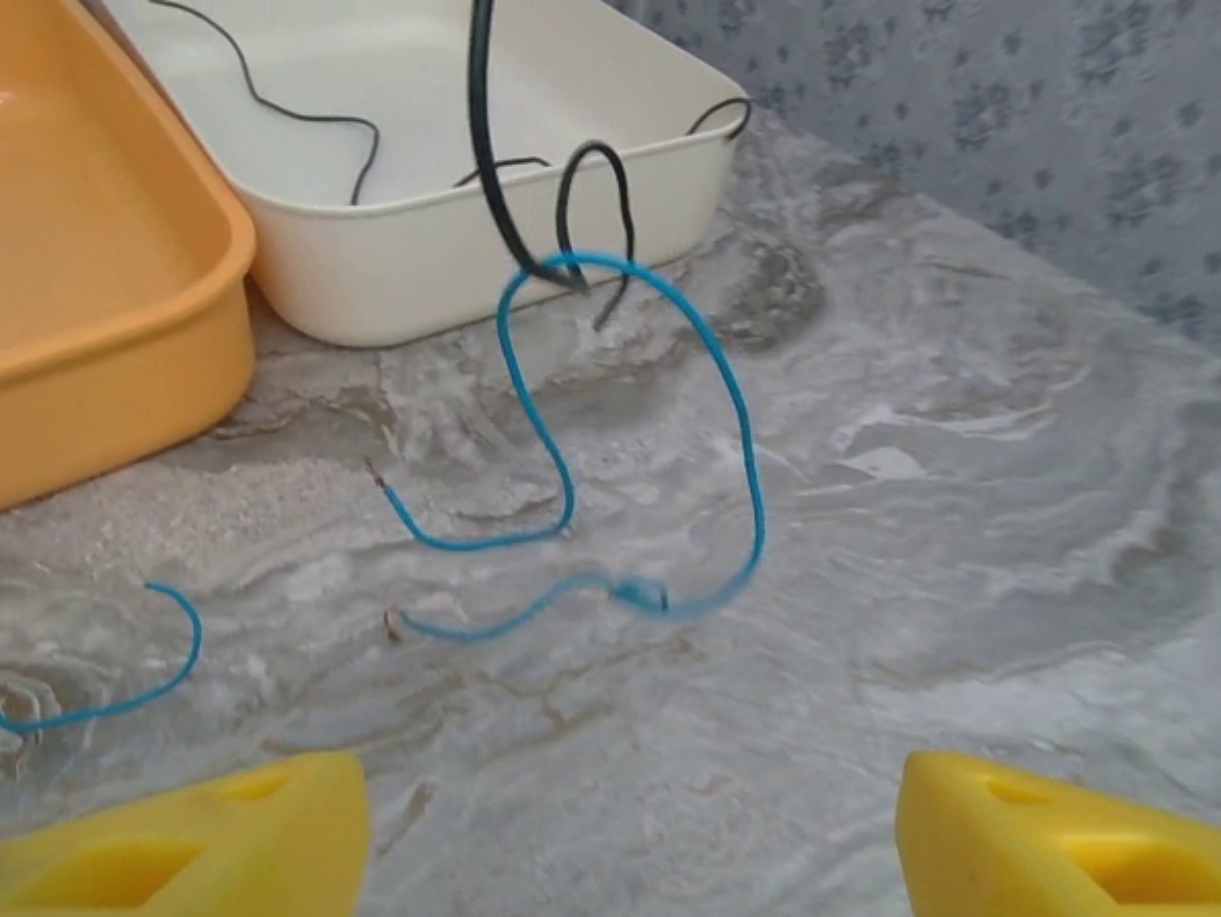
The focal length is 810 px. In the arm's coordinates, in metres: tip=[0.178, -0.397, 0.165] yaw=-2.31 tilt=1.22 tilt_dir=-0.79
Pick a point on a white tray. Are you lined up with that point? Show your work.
White tray: pixel (401, 266)
Spot straight below the gripper: below the picture
Gap right in the picture ≈ -0.082 m
Gap up in the picture ≈ 0.253 m
Picture right, in the arm's axes = (cos(yaw), sin(yaw)) = (cos(-2.31), sin(-2.31)) = (-0.674, -0.739)
Picture up, in the arm's axes = (-sin(yaw), cos(yaw)) = (0.739, -0.674)
Move = gap right · picture right + gap up · picture up = -0.082 · (-0.674, -0.739) + 0.253 · (0.739, -0.674) = (0.242, -0.110) m
New position = tip + move = (0.178, -0.397) + (0.242, -0.110) = (0.420, -0.507) m
Length of the move = √(0.242² + (-0.110)²) = 0.266 m
Lined up (within 0.02 m)? 0.266 ≥ 0.02, so no
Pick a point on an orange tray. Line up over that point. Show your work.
Orange tray: pixel (101, 237)
Spot straight below the gripper: below the picture
Gap right in the picture ≈ -0.240 m
Gap up in the picture ≈ 0.315 m
Picture right, in the arm's axes = (cos(yaw), sin(yaw)) = (cos(-2.31), sin(-2.31)) = (-0.674, -0.739)
Picture up, in the arm's axes = (-sin(yaw), cos(yaw)) = (0.739, -0.674)
Move = gap right · picture right + gap up · picture up = -0.240 · (-0.674, -0.739) + 0.315 · (0.739, -0.674) = (0.395, -0.035) m
New position = tip + move = (0.178, -0.397) + (0.395, -0.035) = (0.573, -0.432) m
Length of the move = √(0.395² + (-0.035)²) = 0.397 m
Lined up before moving (within 0.02 m)? 0.397 ≥ 0.02, so no
